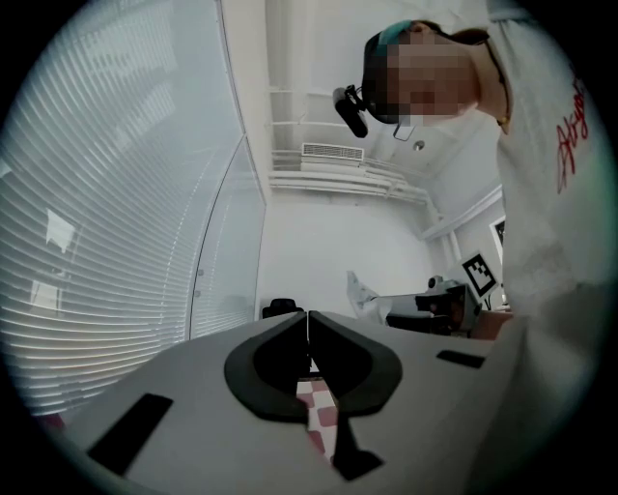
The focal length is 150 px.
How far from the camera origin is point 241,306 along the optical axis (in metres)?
1.193

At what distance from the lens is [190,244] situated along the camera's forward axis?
0.592m

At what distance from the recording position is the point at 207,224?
0.714m

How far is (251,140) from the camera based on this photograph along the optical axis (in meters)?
1.165

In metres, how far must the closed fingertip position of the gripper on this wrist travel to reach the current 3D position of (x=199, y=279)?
0.788

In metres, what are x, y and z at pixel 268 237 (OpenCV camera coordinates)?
(-0.562, -0.121, 2.083)

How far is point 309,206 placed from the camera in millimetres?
2362

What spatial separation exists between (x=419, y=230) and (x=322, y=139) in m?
2.378

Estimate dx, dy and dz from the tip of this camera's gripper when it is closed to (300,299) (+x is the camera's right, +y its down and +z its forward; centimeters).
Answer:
(-9.4, 64.6, 171.5)

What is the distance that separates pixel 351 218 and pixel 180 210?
225.2cm

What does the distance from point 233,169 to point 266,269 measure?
131.2 centimetres

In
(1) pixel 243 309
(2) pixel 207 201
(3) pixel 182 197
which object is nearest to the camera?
(3) pixel 182 197

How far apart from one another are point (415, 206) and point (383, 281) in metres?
1.874

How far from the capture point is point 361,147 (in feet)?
6.818

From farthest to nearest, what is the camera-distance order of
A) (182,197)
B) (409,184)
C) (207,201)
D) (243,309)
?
(409,184), (243,309), (207,201), (182,197)

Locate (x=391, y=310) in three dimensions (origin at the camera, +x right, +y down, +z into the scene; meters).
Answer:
(0.126, 0.098, 0.190)

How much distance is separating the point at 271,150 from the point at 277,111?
0.591 m

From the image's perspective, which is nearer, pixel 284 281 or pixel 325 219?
pixel 284 281

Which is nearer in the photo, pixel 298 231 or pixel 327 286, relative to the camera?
pixel 327 286

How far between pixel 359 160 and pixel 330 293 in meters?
1.875

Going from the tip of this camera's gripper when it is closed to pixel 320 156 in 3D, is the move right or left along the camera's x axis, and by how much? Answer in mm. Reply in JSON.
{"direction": "right", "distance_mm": 164}

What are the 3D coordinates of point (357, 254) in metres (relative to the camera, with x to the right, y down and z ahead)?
(0.751, 0.137, 2.098)

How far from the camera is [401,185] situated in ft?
6.704

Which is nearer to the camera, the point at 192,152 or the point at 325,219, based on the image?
the point at 192,152

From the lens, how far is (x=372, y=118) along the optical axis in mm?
1606

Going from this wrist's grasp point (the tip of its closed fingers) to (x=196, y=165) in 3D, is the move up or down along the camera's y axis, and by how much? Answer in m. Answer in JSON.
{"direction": "up", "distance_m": 0.450}

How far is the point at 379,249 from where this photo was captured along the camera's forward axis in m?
2.148
